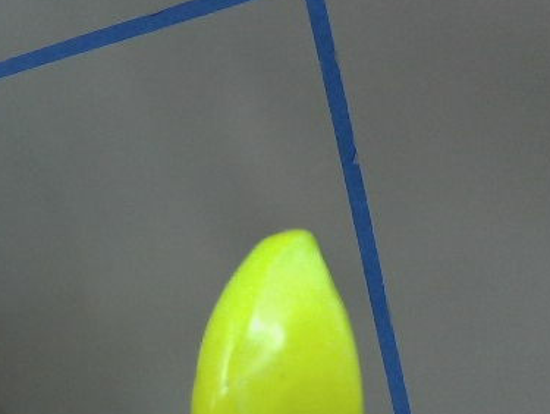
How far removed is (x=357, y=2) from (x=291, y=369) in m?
0.267

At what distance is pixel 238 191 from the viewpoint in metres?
0.408

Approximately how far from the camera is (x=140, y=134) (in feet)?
1.371

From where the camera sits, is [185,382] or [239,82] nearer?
[239,82]

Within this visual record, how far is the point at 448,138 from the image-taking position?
36.3 centimetres

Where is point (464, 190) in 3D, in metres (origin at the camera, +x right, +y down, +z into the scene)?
(0.100, -0.009, 0.368)

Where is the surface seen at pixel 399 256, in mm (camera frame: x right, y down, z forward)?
(70, 28, 389)

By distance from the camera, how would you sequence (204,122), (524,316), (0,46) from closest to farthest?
(524,316), (204,122), (0,46)

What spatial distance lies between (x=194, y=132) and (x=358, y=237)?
0.378ft

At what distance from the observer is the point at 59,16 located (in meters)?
0.413

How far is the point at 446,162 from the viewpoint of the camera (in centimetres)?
36.7

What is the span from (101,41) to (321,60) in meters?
0.138

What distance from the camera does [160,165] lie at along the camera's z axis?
41.9cm

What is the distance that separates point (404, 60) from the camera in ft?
1.180

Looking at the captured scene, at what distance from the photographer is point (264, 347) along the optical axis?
13.4 cm

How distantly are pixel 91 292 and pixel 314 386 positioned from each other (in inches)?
13.99

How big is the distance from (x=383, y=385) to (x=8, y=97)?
304mm

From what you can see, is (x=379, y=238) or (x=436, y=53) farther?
(x=379, y=238)

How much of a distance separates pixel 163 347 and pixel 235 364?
337 millimetres

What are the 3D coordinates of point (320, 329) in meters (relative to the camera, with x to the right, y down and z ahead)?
(0.009, 0.025, 0.139)

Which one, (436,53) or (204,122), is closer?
(436,53)

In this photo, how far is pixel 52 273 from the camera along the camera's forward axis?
1.539 feet

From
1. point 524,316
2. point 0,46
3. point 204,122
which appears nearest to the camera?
point 524,316
